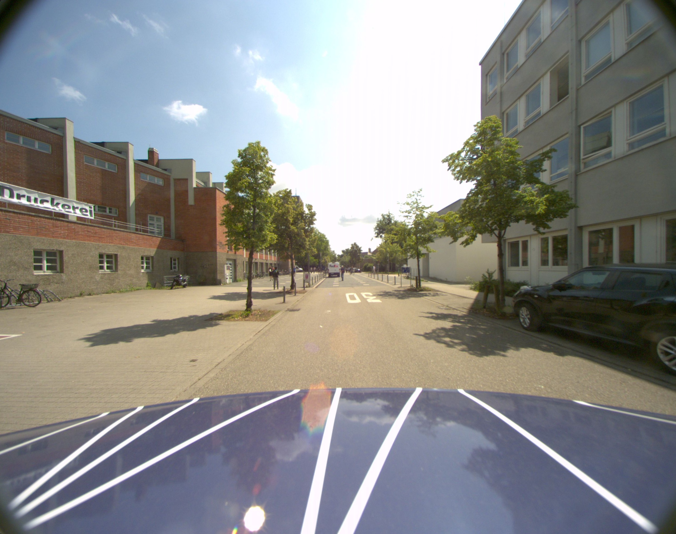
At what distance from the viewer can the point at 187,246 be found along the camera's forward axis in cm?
2177

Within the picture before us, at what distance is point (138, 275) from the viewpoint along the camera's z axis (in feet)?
54.4

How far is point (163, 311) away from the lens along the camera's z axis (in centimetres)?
941

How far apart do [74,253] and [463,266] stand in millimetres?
26659

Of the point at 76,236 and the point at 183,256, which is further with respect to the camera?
the point at 183,256

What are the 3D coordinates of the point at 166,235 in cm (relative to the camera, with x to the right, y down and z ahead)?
(-1550, -309, 2123)

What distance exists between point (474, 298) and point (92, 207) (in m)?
22.1

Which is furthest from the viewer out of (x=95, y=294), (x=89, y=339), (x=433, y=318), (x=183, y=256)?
(x=183, y=256)

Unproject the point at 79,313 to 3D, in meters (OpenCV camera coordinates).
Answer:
(-9.95, 1.66, 9.09)

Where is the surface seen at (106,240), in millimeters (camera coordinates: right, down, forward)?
(-14074, -1786, 14321)

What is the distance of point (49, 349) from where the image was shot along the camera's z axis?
16.7 feet

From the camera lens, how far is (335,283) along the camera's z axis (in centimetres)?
2525

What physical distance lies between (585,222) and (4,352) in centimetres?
1821

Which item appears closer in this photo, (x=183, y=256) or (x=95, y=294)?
(x=95, y=294)

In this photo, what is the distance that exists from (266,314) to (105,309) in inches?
277

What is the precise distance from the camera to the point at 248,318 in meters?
7.83

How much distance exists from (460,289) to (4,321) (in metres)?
21.5

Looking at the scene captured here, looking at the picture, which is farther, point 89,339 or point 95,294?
point 95,294

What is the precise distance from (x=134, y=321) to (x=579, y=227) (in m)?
17.3

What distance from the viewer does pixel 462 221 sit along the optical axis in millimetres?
7547

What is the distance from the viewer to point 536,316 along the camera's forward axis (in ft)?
17.9

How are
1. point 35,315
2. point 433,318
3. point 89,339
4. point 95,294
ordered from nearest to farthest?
point 89,339 < point 433,318 < point 35,315 < point 95,294

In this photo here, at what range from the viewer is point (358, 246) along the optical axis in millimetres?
73582
